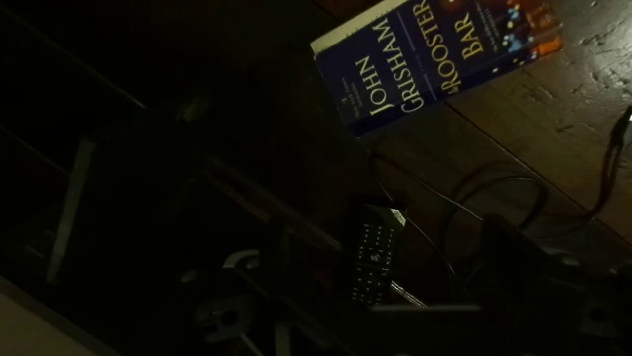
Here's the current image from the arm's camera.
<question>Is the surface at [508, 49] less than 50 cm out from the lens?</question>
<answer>yes</answer>
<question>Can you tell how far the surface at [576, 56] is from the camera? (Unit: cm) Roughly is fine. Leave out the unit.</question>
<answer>32</answer>
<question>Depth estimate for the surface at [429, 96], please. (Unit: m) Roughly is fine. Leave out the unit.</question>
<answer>0.32</answer>
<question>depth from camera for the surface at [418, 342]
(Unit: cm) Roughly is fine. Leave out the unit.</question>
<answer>8</answer>
